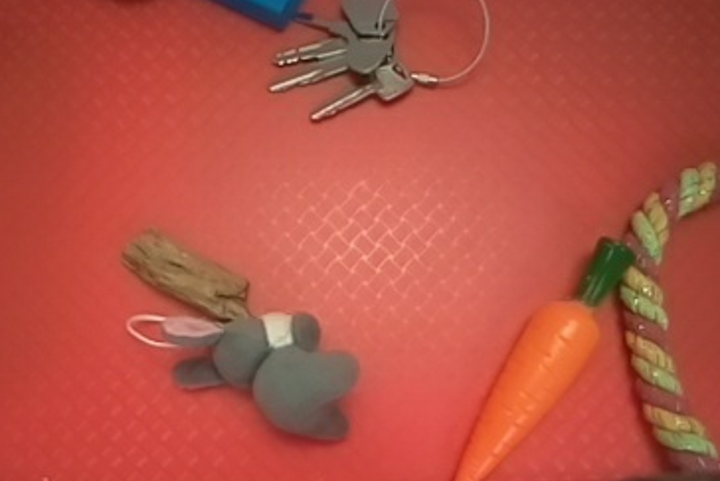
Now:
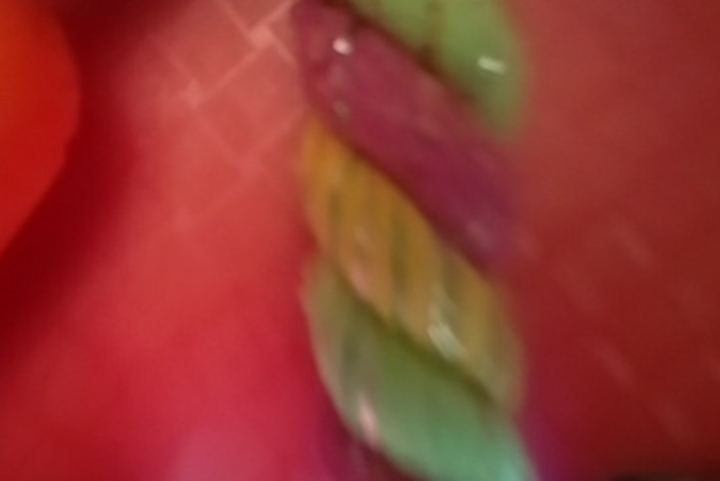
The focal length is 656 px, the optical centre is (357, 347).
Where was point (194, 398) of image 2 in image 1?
[604, 392]
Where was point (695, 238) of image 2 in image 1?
[700, 342]
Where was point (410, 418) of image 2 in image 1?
[661, 379]
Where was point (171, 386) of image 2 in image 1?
[598, 390]
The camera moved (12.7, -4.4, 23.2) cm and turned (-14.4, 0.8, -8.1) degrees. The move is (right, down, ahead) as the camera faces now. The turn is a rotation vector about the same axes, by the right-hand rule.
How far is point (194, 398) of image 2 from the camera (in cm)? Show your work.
Match in image 1: (604, 392)
Lens distortion: small
Corrected for the turn = (604, 392) rotated by (14.4, -0.8, 8.1) degrees = (598, 261)
Shift in x = 598 - 194 = 404 px
Pixels from centre = 598 - 357 = 241 px
Depth = (focal length × move right - pixels from centre × move ahead) / shift = (656 × 12.7 - 241 × 23.2) / 404 = (8331.2 - 5591.2) / 404 = 2740 / 404 = 6.8 cm
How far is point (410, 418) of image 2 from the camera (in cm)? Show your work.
Match in image 1: (661, 379)
Lens distortion: small
Corrected for the turn = (661, 379) rotated by (14.4, -0.8, 8.1) degrees = (657, 256)
Shift in x = 657 - 410 = 247 px
Pixels from centre = 657 - 357 = 300 px
Depth = (focal length × move right - pixels from centre × move ahead) / shift = (656 × 12.7 - 300 × 23.2) / 247 = (8331.2 - 6960) / 247 = 1371.2 / 247 = 5.6 cm
